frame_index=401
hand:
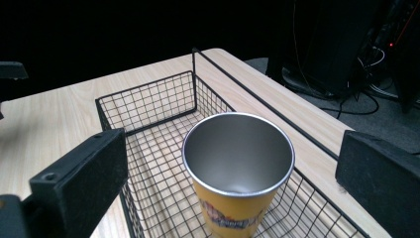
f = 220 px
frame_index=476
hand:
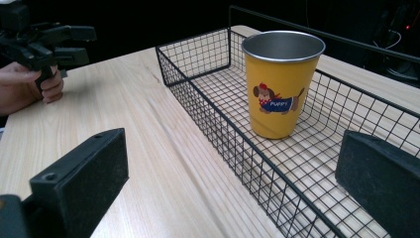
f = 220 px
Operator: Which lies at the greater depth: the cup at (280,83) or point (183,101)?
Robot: Point (183,101).
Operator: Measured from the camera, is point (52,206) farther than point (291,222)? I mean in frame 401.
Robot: Nope.
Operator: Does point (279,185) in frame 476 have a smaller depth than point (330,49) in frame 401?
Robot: Yep.
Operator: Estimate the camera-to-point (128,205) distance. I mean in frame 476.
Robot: About 22.5 cm.
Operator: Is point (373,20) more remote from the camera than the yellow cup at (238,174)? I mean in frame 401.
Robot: Yep.
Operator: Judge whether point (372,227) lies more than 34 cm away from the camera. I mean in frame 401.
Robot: Nope.
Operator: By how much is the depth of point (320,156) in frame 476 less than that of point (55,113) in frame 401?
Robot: 14.2 cm.
